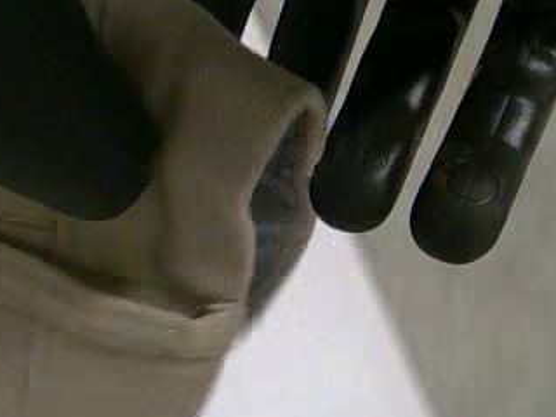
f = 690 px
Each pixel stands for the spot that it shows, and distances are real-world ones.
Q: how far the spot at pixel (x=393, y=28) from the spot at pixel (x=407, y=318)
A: about 0.561 m
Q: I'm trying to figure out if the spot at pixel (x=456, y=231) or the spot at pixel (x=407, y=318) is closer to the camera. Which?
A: the spot at pixel (x=456, y=231)
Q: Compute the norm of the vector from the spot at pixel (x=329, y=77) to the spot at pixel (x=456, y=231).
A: about 0.045 m
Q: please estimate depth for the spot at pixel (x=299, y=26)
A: about 0.141 m
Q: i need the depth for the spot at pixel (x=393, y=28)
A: about 0.126 m
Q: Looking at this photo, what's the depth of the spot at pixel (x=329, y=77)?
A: about 0.143 m
